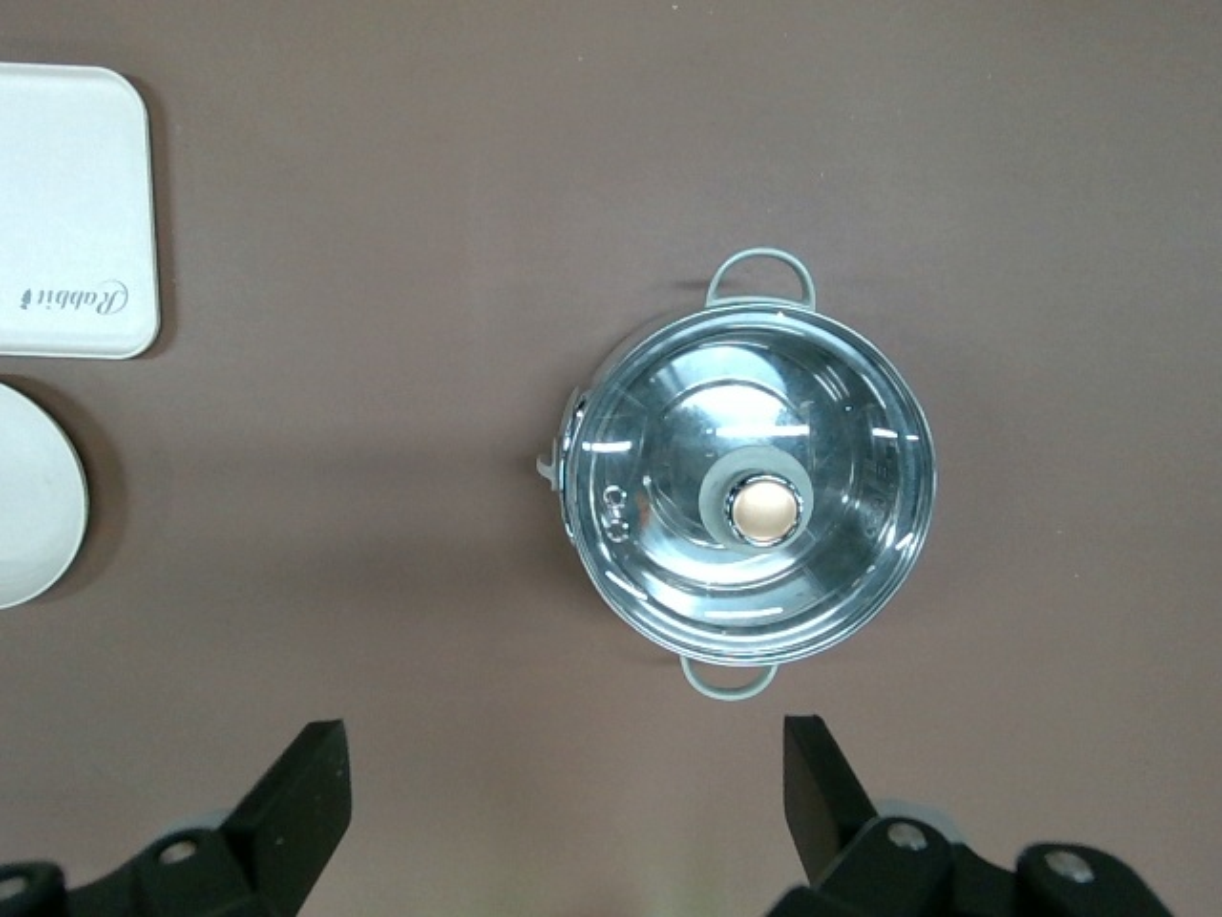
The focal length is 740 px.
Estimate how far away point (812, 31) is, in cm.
55.8
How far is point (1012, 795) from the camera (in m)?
0.654
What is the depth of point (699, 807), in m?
0.659
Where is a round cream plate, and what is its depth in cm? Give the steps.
Position in the image: (29, 497)
Edges: (44, 411), (44, 591)
Size in pixels = 591 - 411 = 180 px
Actual size ≈ 14.9 cm
Depth = focal length · actual size / size in pixels = 740 · 14.9 / 180 = 61.3 cm
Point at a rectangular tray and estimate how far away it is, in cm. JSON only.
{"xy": [67, 213], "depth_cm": 58.0}
